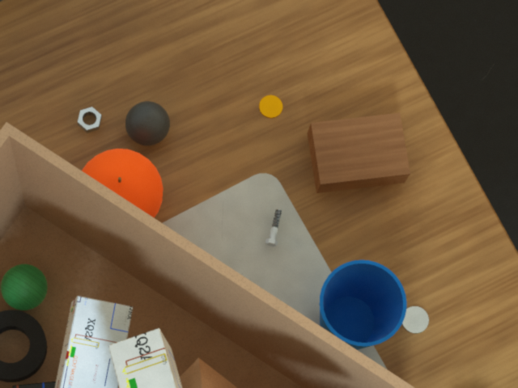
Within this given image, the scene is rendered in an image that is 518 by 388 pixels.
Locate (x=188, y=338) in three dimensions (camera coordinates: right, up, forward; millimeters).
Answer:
(-61, -126, 1438)

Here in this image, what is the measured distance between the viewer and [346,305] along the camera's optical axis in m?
1.456

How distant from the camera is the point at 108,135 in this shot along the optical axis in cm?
148.3

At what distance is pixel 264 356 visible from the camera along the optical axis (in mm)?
1414

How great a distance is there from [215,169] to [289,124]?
3.15 inches

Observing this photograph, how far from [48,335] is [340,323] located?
0.835ft

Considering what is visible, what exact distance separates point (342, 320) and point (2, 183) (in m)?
0.330

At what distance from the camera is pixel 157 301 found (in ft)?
4.738

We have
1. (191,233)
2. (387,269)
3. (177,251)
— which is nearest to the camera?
(177,251)

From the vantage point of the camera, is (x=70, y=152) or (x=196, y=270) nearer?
(x=196, y=270)

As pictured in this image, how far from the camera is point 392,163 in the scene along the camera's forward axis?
1.465 m

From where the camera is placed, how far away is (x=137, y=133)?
4.765 ft

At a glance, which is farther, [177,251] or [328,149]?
[328,149]

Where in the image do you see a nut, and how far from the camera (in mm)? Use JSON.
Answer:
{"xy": [87, 112], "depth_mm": 1479}

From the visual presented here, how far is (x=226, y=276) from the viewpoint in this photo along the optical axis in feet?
4.046

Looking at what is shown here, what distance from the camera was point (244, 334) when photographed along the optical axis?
1382 mm

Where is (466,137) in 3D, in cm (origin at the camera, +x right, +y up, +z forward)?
(28.1, 7.6, 223.2)

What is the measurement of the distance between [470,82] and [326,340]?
3.559 ft
